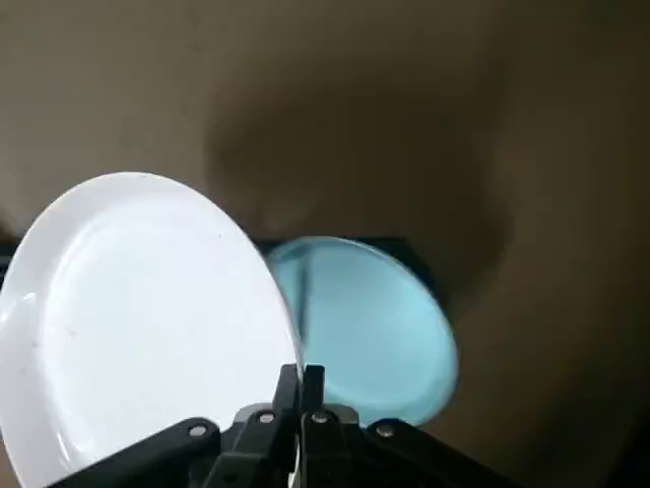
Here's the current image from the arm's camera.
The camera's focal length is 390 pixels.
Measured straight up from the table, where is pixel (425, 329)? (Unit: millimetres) It's 93 millimeters up.
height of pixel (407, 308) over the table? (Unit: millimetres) Its height is 78 millimeters.
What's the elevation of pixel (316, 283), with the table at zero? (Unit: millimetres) It's 31 millimeters up.
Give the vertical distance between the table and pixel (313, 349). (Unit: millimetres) Its height is 36 millimeters.
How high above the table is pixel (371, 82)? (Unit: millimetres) Its height is 0 millimeters.
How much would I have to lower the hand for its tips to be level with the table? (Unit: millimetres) I'd estimate 213 millimeters.
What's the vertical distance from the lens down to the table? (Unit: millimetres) It's 325 millimeters up.
